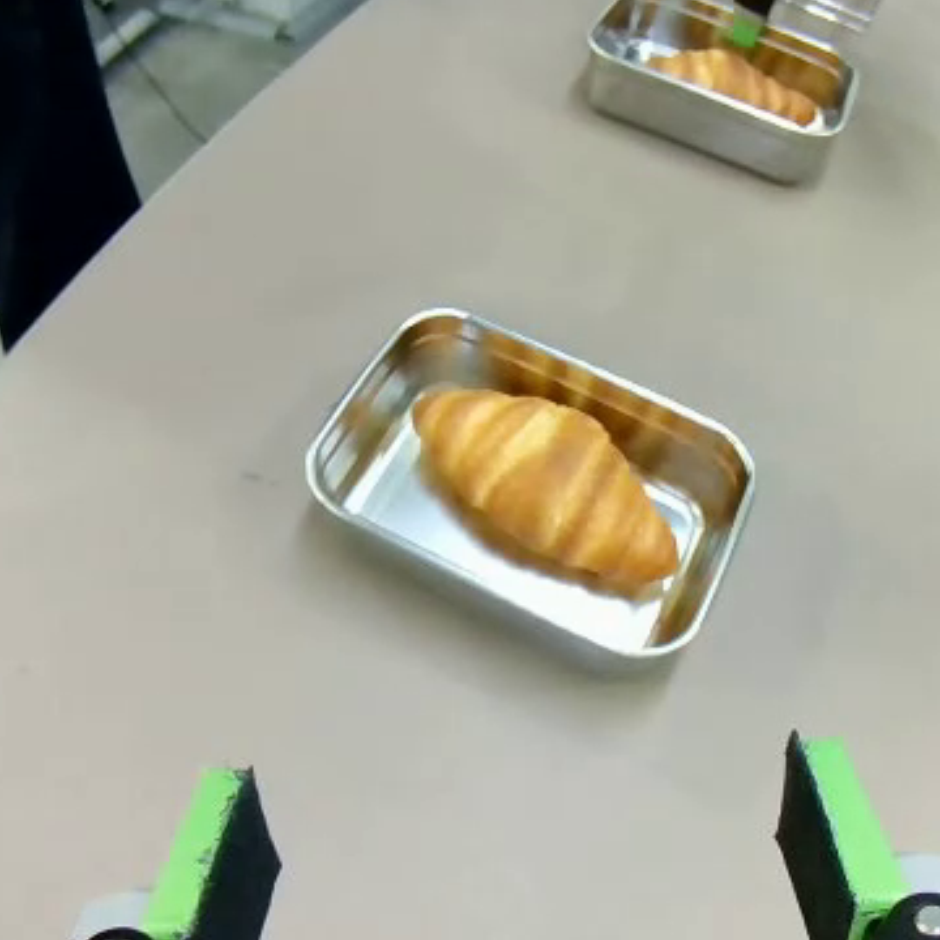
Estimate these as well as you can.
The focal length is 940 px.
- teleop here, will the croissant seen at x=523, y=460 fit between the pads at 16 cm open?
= yes
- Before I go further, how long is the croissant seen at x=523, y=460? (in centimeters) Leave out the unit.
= 13.7
